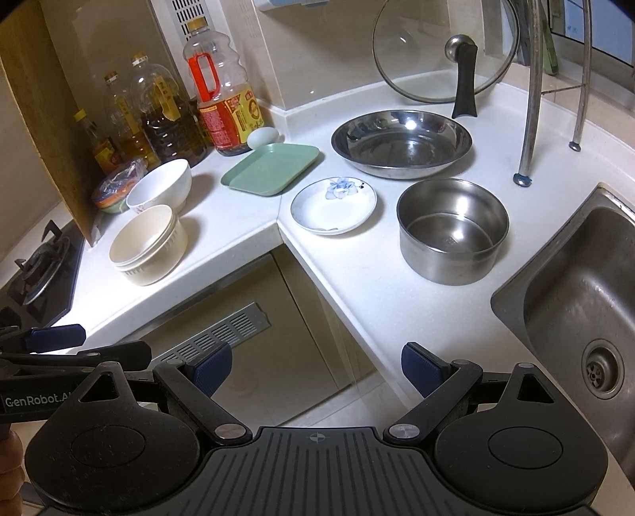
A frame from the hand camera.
Checking: how far is the steel bowl @ (x=452, y=230) from my camera right now? (in mm) -> 304 millimeters or so.
Checking: how far is the wide steel dish @ (x=401, y=142) from my camera right now? (in mm) -> 421 millimeters or so.
Checking: how far is the green square plate @ (x=270, y=168) from my camera right now? (in mm) -> 467 millimeters or so.
Checking: how far is the small white flowered dish @ (x=334, y=205) from my camera right now? (in mm) -> 372 millimeters or so.
Checking: how far is the point at (x=472, y=91) from my camera right now? (in mm) -> 423 millimeters or so.
